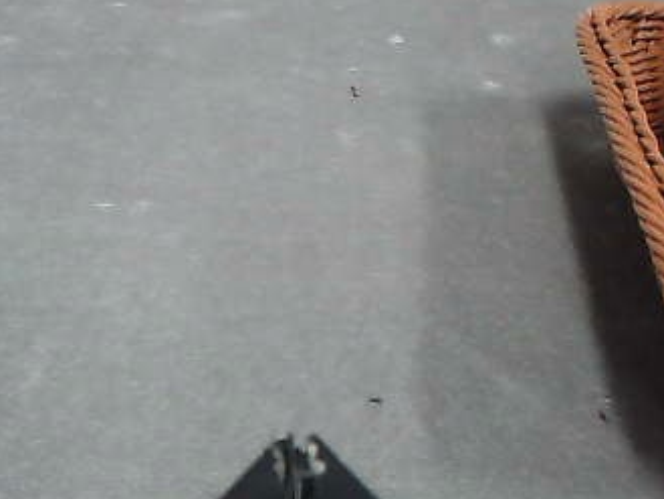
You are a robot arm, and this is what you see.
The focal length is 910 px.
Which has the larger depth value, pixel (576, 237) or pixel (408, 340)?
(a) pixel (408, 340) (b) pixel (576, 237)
b
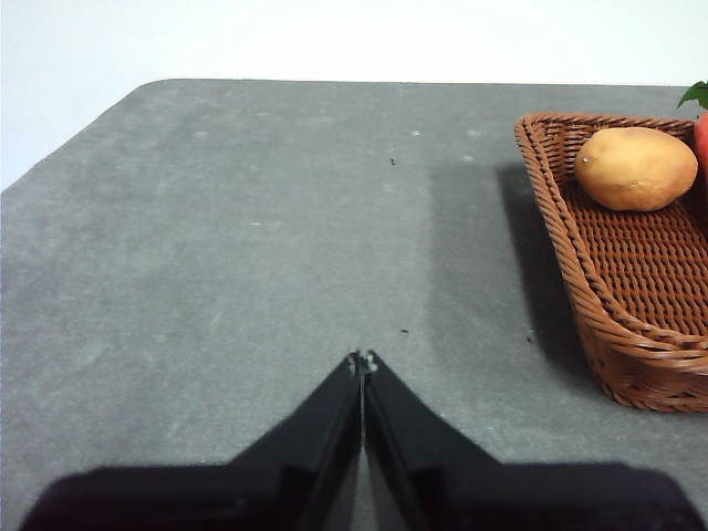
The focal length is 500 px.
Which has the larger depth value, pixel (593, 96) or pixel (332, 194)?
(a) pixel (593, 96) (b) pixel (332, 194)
a
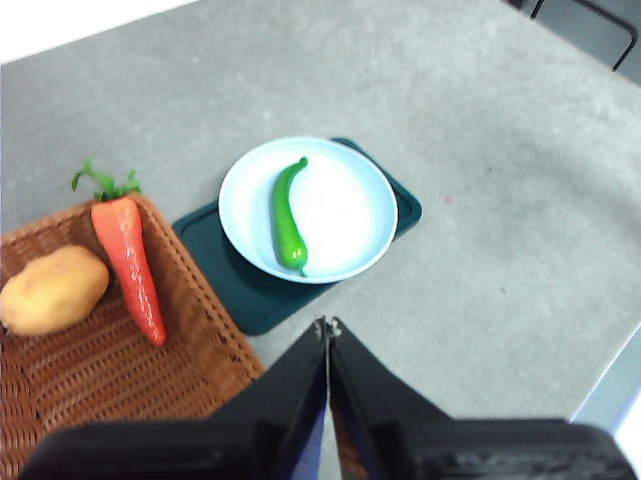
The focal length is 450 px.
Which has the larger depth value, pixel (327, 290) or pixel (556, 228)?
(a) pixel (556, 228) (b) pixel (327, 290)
a
